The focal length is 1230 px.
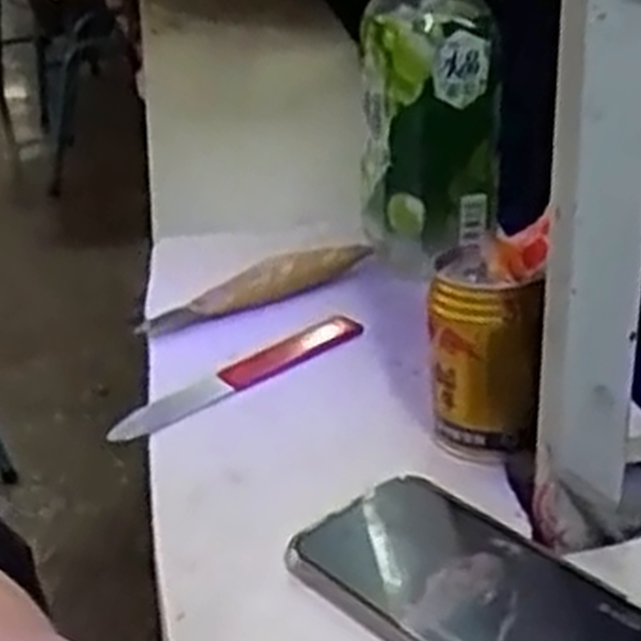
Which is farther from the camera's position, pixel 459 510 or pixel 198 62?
pixel 198 62

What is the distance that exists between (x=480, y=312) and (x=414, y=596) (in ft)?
0.45

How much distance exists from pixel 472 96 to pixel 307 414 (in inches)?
8.68

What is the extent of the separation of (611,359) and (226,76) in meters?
0.90

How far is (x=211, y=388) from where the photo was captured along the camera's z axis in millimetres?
666

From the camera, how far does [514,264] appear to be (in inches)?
22.54

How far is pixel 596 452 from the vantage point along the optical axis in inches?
20.28

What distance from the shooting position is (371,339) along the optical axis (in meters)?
0.72

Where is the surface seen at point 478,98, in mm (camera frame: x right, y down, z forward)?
(93, -130, 723)

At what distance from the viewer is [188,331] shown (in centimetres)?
72.4

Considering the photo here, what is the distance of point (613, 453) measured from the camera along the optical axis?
51.2 cm

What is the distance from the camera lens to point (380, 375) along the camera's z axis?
68.4 centimetres

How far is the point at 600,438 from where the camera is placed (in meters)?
0.51

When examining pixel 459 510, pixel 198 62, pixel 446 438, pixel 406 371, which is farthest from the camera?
pixel 198 62

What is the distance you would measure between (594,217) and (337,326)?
11.17 inches

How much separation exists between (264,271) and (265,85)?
0.57 m

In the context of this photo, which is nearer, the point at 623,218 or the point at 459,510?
the point at 623,218

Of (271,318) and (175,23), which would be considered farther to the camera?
(175,23)

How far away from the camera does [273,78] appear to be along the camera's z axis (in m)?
1.28

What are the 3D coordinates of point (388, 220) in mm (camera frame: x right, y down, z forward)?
(42, -62, 770)

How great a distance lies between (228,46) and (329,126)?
10.69 inches

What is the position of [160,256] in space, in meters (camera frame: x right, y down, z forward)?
(-0.109, -0.044, 0.840)

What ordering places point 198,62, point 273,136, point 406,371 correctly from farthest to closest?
point 198,62, point 273,136, point 406,371
